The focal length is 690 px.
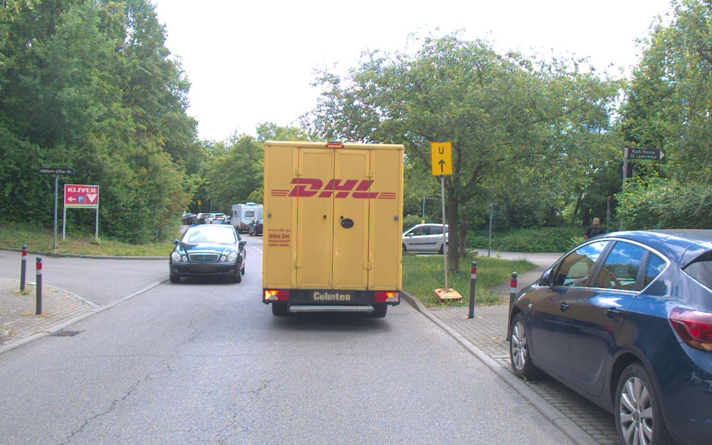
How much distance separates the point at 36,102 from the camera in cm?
2876

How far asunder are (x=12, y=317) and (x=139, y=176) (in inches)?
760

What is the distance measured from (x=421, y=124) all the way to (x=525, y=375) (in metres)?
9.63

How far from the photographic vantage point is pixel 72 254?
24.2 metres

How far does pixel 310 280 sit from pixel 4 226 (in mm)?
19786

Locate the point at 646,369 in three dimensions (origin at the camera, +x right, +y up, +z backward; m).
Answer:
(1.83, -0.88, -4.34)

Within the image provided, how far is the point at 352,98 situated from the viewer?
17.8 m

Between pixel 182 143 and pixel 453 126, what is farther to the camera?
pixel 182 143

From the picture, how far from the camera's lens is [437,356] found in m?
8.19

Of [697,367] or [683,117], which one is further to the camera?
[683,117]

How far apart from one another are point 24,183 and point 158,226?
865 centimetres

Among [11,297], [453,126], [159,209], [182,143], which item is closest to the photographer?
[11,297]

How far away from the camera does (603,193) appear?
41686mm

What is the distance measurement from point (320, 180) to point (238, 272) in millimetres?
8420

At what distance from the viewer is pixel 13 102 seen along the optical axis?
2597 cm

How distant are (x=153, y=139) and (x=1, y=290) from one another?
2229 centimetres

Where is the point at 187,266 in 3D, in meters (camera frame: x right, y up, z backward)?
(-4.24, -1.05, -17.55)

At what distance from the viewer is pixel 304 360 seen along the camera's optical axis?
793 centimetres

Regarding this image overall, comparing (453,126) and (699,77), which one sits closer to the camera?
(699,77)

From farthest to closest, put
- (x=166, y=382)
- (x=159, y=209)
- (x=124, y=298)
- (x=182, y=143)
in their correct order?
(x=182, y=143) → (x=159, y=209) → (x=124, y=298) → (x=166, y=382)

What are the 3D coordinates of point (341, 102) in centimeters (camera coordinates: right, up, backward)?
(-41, 325, -1962)

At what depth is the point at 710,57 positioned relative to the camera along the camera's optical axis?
1604 cm

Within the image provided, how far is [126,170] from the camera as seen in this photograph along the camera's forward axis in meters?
28.0
